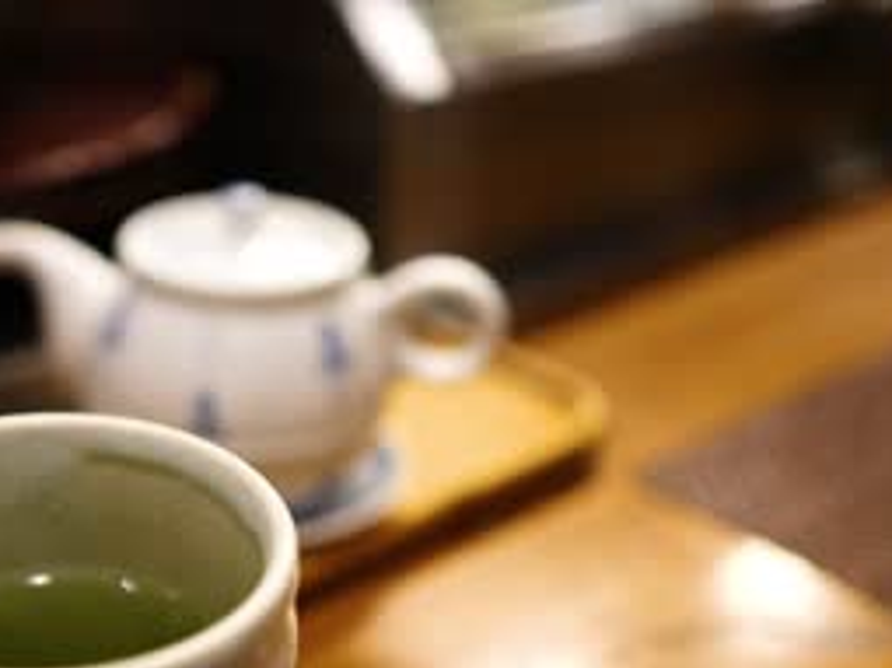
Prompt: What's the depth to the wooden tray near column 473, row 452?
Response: 66.9 centimeters

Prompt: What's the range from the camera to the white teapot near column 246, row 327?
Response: 58.6 centimeters

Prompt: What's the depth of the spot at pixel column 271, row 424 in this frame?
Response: 59.4 centimeters

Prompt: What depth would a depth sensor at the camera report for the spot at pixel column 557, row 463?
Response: 66.5 centimeters

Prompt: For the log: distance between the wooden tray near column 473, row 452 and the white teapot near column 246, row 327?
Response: 11.2 centimeters

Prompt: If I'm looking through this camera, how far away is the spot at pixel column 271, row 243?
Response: 59.5 centimeters

